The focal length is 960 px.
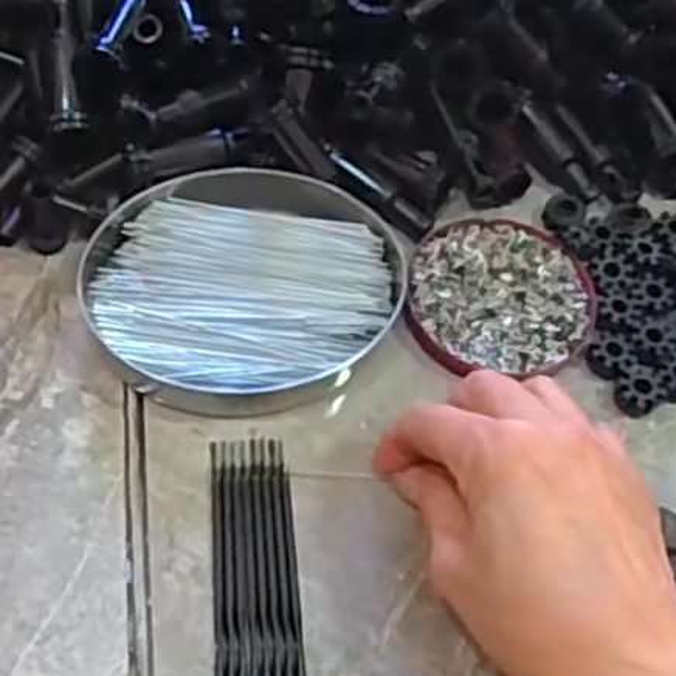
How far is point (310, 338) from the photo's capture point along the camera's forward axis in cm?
41.1

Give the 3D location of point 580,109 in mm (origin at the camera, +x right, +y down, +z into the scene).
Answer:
(116, -111, 482)

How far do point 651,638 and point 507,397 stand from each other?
93mm

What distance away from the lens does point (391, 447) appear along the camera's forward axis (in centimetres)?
37.5

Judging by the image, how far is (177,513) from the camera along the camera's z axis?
37.4 cm

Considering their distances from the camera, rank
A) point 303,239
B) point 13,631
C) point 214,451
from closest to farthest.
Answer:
point 13,631 < point 214,451 < point 303,239

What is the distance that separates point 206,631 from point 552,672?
0.125 meters

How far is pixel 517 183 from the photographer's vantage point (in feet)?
1.533

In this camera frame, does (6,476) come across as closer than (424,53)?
Yes

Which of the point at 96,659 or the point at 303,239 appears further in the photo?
the point at 303,239

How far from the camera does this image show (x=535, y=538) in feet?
1.004

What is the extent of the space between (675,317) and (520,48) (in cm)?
13.8

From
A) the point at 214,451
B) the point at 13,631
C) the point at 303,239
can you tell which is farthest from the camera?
the point at 303,239

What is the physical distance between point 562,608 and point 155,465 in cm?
16.7

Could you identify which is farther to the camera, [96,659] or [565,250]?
[565,250]

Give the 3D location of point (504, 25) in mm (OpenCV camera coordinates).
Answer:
(73, -138, 437)

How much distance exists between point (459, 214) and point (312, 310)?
98 millimetres

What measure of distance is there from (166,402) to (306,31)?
18.9 centimetres

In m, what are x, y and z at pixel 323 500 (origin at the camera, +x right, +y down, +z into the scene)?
(-0.006, 0.065, 0.384)

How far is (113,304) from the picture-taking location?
1.311 ft

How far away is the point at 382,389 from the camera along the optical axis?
416 millimetres

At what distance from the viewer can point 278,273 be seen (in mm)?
424

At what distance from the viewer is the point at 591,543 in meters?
0.308
